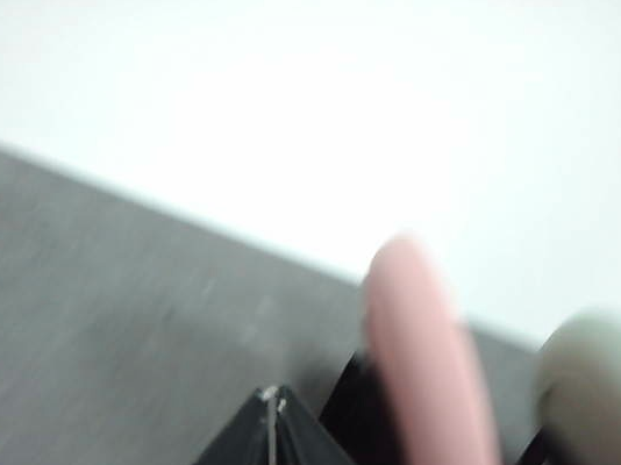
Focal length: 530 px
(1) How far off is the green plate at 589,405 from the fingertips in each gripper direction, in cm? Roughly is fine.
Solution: Go 19 cm right, 11 cm down and 16 cm forward.
